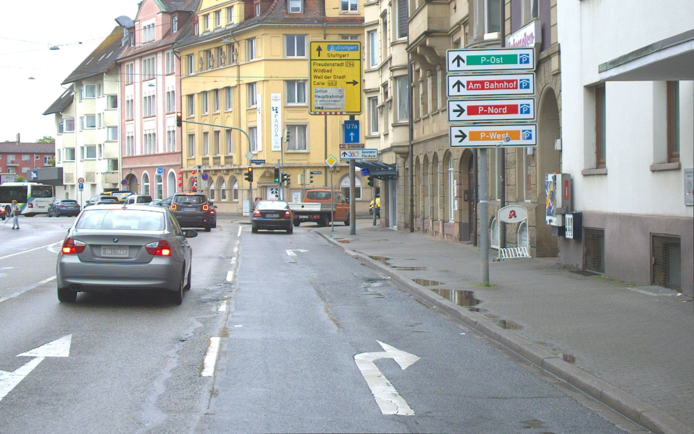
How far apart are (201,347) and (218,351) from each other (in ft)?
1.80

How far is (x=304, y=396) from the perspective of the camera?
9882mm

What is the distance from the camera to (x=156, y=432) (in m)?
8.24

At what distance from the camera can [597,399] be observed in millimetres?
10111

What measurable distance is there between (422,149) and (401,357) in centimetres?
3627

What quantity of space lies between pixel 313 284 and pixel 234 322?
6421 millimetres

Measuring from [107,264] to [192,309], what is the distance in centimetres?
127

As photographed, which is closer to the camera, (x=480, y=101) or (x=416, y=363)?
(x=416, y=363)

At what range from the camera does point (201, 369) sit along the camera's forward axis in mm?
11285

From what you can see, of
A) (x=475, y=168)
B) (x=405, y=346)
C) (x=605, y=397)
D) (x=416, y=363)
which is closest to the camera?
(x=605, y=397)

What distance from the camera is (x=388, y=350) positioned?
12.7 metres

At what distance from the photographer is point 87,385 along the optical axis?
33.0 feet

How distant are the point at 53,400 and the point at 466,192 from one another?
96.4 feet

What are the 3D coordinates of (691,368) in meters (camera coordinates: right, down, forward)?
(3.03, 1.35, 10.81)

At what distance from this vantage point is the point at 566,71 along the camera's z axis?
25273 millimetres

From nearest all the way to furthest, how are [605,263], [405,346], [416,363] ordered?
[416,363]
[405,346]
[605,263]

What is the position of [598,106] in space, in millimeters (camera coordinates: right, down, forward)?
(4762, -1971, 23286)

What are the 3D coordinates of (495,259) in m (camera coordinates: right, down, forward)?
(3.36, 1.02, 27.50)

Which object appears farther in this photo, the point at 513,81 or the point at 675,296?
the point at 513,81

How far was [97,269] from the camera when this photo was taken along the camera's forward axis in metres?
16.3

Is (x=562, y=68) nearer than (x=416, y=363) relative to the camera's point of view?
No

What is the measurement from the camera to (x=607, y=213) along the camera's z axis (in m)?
22.3

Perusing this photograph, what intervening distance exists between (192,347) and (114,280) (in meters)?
3.89
